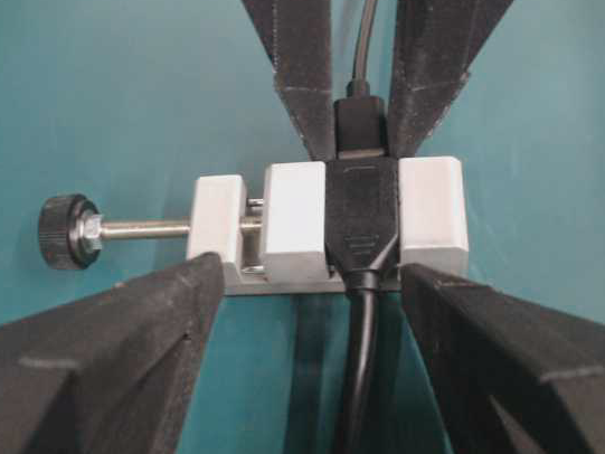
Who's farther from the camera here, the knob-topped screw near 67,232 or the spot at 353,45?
spot at 353,45
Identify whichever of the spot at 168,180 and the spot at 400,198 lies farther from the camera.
spot at 168,180
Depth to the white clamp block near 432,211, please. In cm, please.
16.1
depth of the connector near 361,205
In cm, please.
16.4
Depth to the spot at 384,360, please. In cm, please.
16.8
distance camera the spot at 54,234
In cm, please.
16.7
